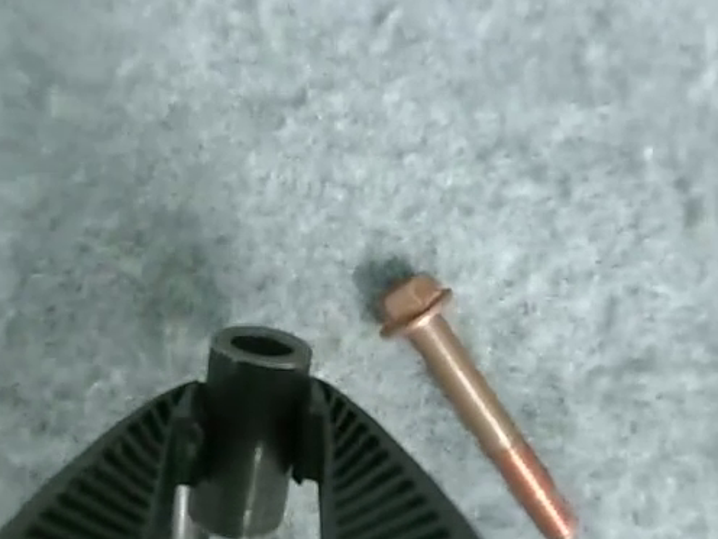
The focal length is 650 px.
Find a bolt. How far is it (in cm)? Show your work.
Pixel: (484, 413)
Edges: (394, 285), (555, 485)
Size in pixels = √((555 − 394)² + (485 − 285)²) = 257 px
Real size ≈ 6.3 cm
Distance from the camera = focal length × real size ÷ size in pixels = 650 × 6.3 ÷ 257 = 15.9 cm
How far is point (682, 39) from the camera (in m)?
0.15
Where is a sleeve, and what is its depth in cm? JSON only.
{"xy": [255, 444], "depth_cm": 11.2}
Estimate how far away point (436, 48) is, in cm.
16.3
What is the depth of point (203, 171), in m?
0.18
